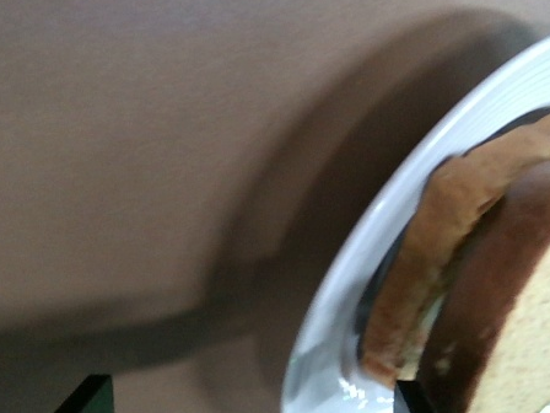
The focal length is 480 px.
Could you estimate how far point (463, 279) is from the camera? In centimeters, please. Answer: I'd estimate 13.9 centimeters.
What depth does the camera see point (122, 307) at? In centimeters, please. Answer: Estimated at 14.2 centimeters.
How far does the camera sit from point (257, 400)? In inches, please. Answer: It's about 8.4 inches away.
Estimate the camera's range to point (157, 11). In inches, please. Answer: Approximately 4.2 inches.
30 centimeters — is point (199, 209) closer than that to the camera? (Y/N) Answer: Y
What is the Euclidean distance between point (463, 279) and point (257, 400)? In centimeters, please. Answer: 11.9 centimeters
